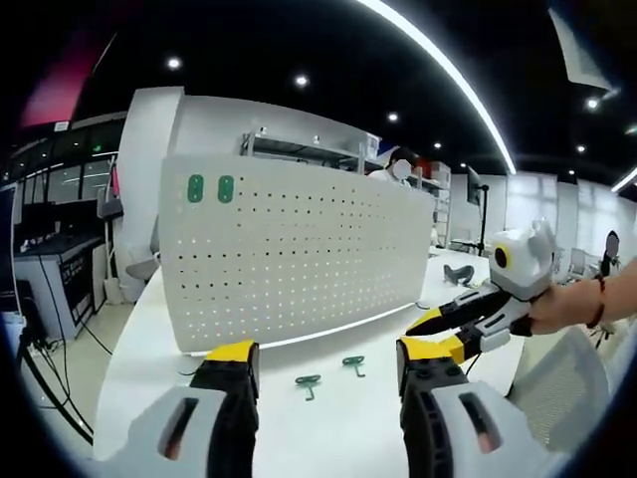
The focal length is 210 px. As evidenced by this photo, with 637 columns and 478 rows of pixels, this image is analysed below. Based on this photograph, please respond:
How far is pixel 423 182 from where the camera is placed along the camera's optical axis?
12.841 feet

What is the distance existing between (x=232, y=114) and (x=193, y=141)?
639 mm

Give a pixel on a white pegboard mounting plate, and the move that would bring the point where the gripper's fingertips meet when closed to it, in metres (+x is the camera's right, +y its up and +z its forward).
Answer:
(299,249), offset (-0.045, 0.040, 0.274)

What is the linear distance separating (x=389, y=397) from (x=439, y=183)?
484.4cm

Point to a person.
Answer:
(398, 167)

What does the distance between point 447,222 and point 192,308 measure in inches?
204.93

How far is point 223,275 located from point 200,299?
0.064 metres

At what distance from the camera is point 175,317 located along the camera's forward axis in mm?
291

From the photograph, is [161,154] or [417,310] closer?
[417,310]

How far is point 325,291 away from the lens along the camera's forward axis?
449mm

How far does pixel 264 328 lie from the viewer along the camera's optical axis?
388mm

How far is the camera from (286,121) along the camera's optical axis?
2.646m

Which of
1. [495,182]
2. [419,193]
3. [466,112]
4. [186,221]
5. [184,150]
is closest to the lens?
[186,221]

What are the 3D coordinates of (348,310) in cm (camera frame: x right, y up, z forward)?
(6.1, -16.2, 49.5)

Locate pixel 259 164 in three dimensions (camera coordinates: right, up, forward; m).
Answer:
(-0.110, 0.134, 0.328)

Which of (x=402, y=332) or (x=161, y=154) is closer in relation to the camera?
(x=402, y=332)

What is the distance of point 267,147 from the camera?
236.4 centimetres

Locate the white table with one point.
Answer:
(149,358)

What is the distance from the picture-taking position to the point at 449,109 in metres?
2.429

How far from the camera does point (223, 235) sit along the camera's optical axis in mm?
320
